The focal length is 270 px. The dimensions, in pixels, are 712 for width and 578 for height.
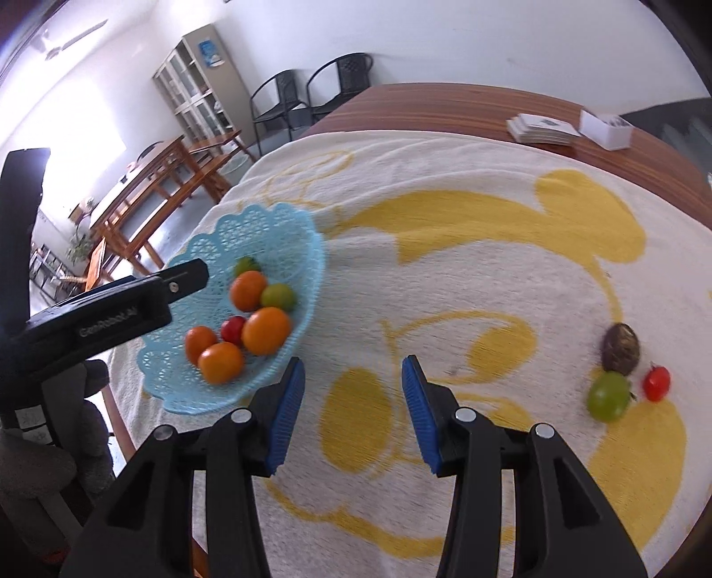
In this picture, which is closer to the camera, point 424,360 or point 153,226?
point 424,360

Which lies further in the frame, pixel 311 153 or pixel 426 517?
pixel 311 153

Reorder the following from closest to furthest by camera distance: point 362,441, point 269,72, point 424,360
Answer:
point 362,441 < point 424,360 < point 269,72

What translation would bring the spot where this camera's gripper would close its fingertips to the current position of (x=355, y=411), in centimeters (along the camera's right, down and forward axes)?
(0.1, 4.5, 4.9)

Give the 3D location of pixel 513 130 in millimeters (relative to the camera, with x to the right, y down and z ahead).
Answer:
(249, -252, 316)

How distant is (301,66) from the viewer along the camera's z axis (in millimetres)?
1879

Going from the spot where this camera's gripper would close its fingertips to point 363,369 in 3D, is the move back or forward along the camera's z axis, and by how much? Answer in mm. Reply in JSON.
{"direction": "forward", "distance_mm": 65}

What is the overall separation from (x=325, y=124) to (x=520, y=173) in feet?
1.426

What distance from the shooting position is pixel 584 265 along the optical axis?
18.0cm

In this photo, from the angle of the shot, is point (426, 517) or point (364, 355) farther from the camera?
point (364, 355)

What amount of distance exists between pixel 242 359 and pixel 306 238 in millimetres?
118

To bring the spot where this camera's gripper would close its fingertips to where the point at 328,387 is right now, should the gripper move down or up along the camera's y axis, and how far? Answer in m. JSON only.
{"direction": "down", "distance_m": 0.033}

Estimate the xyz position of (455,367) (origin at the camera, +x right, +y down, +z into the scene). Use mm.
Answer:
(70, 51, 175)

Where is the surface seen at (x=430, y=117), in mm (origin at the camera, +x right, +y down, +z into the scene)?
(141, -322, 414)

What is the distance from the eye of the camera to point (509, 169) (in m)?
0.268

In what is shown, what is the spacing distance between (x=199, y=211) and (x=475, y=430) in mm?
2780

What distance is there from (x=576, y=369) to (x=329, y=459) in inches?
7.36

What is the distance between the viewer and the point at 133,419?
0.220 meters

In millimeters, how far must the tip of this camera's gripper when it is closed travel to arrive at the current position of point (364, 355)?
72

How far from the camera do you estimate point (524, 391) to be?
0.489 ft

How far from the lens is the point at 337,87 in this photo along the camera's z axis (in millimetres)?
1868

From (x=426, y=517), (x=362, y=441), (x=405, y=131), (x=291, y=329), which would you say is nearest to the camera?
(x=426, y=517)

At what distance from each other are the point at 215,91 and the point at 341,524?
11.917 feet

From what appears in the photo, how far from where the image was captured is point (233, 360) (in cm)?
20.0

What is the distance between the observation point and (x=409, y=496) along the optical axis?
0.134 metres

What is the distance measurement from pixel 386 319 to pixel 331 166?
26.8 cm

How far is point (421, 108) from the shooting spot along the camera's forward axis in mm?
445
